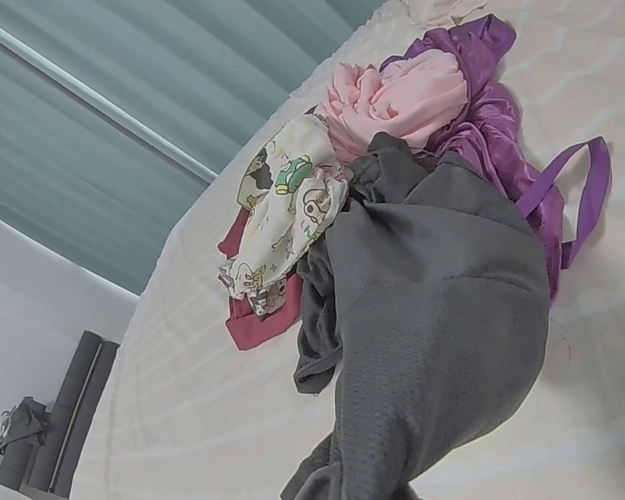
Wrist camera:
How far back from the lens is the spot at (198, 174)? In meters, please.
It's roughly 2.047 meters from the lens.

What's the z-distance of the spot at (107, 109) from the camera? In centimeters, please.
About 178.4 centimeters.

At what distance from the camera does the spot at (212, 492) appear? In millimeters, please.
Roughly 408 millimeters.

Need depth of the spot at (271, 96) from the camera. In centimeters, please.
The camera is 169.6 centimeters from the spot at (271, 96).

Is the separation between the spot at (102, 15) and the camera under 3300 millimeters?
yes

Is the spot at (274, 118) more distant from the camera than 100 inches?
no

